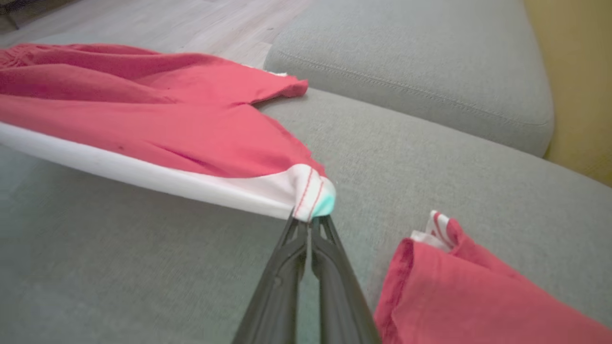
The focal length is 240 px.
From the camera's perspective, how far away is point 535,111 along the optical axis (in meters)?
0.375

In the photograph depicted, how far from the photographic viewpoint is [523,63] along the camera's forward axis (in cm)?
42.9

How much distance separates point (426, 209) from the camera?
0.212 meters

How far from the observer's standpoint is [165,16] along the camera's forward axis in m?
1.273

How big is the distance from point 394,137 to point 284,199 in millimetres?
204

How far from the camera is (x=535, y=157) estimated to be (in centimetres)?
29.4

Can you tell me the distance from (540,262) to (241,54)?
1212mm

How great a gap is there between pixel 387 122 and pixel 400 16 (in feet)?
1.123

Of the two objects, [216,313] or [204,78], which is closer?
[216,313]

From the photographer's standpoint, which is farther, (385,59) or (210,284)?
(385,59)

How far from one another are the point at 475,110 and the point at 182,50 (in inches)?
47.42

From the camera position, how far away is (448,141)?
0.279m

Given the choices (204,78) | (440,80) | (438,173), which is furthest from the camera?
(440,80)

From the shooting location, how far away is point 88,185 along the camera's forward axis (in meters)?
0.210

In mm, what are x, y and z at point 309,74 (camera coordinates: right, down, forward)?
(6, -221, 443)

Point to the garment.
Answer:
(143,100)

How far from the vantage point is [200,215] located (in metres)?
0.196

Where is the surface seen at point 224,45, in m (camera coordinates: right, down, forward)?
(-0.387, -0.693, 1.107)
